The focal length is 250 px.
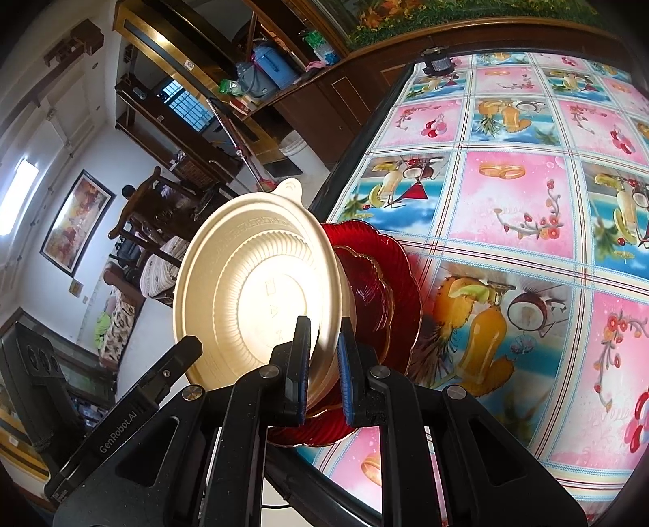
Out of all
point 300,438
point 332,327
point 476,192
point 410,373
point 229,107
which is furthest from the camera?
point 229,107

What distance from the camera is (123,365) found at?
2.77 m

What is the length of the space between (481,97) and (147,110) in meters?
3.77

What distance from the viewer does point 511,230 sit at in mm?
168

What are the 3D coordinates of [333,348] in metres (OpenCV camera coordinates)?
(0.005, 0.037, 0.106)

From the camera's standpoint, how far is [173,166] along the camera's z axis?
3.51 meters

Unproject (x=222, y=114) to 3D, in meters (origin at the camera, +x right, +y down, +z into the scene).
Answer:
(-0.831, -1.270, 1.718)

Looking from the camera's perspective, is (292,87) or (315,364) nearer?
(315,364)

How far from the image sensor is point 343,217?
30.4 cm

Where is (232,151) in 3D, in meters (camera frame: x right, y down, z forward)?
(-1.423, -1.826, 3.522)

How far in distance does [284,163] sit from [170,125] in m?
2.13

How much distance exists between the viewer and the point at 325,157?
171.0 cm

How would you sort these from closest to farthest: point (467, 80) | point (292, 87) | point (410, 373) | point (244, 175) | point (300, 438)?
point (300, 438) < point (410, 373) < point (467, 80) < point (292, 87) < point (244, 175)

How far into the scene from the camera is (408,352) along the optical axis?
0.14 m

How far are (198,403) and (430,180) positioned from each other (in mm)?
282

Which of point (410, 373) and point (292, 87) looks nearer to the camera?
point (410, 373)

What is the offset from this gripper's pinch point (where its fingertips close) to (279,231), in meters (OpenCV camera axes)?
(-0.030, -0.059, 0.038)

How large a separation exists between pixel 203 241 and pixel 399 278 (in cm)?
14.9

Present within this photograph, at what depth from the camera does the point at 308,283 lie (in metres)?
0.16

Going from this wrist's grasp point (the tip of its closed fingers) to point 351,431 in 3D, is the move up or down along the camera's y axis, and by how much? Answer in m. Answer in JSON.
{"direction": "down", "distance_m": 0.063}

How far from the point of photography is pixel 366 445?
15.1 cm

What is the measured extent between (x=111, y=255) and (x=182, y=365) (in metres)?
4.59

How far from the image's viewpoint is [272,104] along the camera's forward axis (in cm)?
138.8

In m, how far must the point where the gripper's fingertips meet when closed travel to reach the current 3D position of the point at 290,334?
0.04

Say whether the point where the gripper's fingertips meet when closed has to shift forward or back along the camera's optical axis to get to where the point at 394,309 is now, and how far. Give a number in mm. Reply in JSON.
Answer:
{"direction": "forward", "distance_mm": 43}

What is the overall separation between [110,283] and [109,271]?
0.20 m
